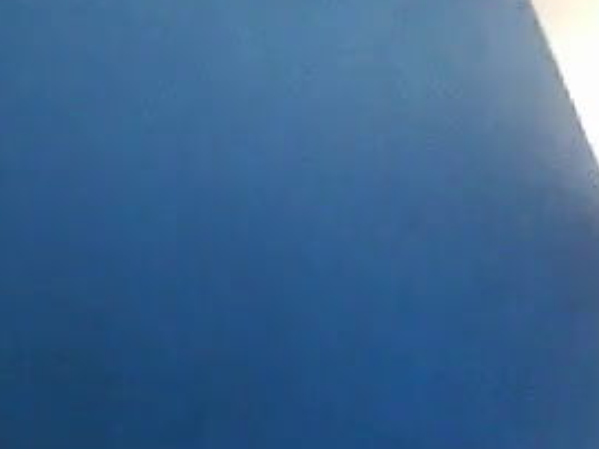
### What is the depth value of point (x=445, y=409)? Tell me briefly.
Seen from the camera, point (x=445, y=409) lies at a depth of 0.174 m.

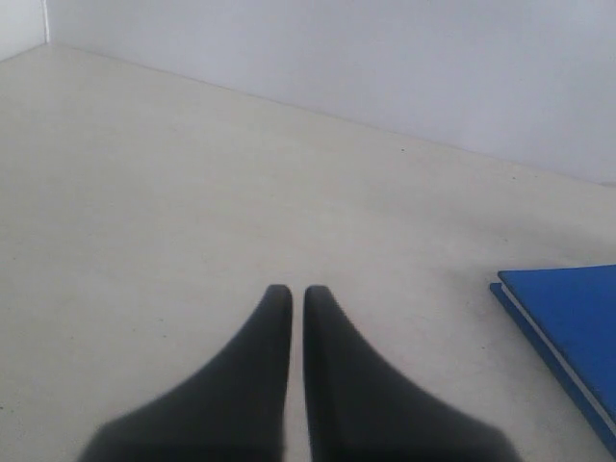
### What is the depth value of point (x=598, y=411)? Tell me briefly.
Seen from the camera, point (x=598, y=411) lies at a depth of 0.335 m.

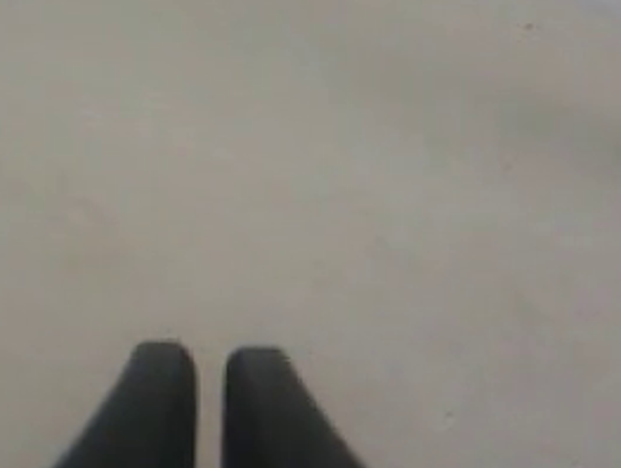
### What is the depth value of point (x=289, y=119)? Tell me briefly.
Seen from the camera, point (x=289, y=119) lies at a depth of 0.516 m.

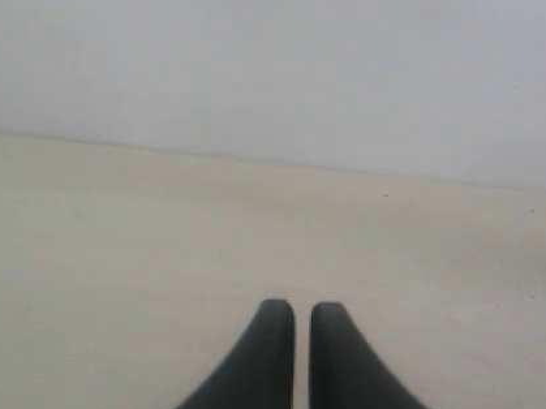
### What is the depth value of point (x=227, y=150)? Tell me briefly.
Seen from the camera, point (x=227, y=150) lies at a depth of 0.734 m.

